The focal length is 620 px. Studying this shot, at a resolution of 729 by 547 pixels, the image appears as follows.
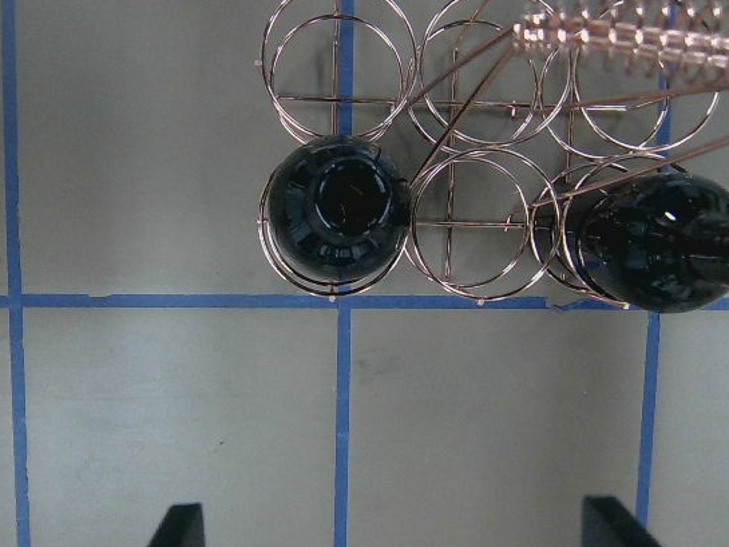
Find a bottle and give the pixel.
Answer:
(336,210)

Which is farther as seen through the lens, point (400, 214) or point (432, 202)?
point (432, 202)

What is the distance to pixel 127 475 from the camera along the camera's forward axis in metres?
0.468

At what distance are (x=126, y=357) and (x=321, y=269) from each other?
0.233 m

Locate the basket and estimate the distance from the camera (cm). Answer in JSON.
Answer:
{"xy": [641, 34], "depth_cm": 14.3}

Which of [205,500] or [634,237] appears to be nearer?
[634,237]

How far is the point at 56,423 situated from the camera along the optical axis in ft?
1.515

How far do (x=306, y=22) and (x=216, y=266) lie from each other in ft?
0.617

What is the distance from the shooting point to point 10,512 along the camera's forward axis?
0.465m

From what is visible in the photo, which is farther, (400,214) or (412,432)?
(412,432)

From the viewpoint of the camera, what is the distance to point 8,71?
1.445ft

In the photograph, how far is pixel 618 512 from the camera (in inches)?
5.29

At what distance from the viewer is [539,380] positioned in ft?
1.580

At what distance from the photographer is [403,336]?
47.2 centimetres

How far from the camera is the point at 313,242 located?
0.290 metres

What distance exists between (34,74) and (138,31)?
81 millimetres

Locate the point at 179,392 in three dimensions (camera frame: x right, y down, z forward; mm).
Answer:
(-140, 90, 465)

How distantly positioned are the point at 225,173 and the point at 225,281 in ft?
0.262

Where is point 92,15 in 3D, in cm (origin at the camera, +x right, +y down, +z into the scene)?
(-19.4, -18.5, 44.1)
